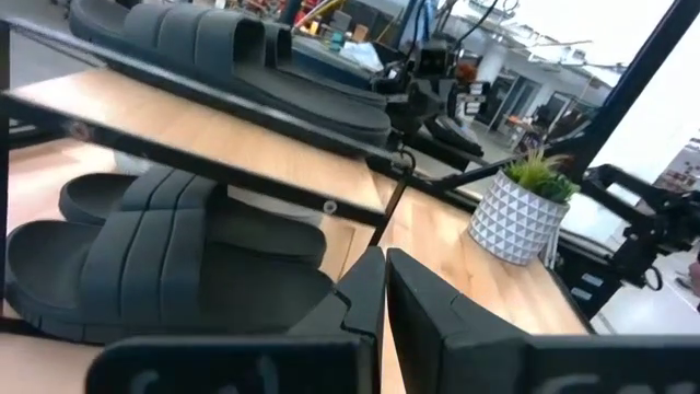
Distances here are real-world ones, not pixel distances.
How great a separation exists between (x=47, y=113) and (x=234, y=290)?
168 millimetres

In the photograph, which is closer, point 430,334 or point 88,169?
point 430,334

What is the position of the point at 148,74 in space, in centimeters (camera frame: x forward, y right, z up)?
(23.1, -13.5, 8.2)

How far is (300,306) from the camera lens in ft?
0.953

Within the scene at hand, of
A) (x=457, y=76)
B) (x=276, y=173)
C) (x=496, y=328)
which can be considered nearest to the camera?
(x=496, y=328)

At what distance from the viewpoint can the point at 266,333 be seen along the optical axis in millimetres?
260

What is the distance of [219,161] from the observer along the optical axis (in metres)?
0.182

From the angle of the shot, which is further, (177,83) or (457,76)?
(457,76)

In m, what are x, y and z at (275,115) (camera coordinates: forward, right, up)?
(0.245, -0.054, 0.058)

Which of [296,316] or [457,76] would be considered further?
[457,76]

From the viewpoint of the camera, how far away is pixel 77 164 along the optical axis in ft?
1.240

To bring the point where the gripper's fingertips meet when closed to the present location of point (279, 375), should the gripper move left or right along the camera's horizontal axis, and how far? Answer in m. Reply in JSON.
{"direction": "left", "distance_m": 0.017}

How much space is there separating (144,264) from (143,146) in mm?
92

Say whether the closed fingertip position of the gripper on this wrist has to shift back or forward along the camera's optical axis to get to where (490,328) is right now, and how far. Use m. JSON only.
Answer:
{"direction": "back", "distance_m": 0.050}

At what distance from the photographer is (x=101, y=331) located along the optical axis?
0.229m

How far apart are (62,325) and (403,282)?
248 mm

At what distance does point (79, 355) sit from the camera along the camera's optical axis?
22.2 centimetres

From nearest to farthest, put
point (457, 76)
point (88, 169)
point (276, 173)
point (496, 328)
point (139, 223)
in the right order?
point (496, 328) < point (276, 173) < point (139, 223) < point (88, 169) < point (457, 76)

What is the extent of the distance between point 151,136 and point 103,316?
131mm

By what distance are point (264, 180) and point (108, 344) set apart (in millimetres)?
165

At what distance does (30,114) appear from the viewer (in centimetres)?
16.4

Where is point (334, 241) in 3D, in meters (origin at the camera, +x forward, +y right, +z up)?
(0.419, -0.022, -0.048)

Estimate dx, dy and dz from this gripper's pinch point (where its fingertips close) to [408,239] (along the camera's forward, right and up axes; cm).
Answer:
(37.8, 6.6, -3.4)

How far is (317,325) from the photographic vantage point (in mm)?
60

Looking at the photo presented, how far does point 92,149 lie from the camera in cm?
41.0

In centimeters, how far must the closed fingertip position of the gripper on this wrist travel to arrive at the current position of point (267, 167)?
11.0

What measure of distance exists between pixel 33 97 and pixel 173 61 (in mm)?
100
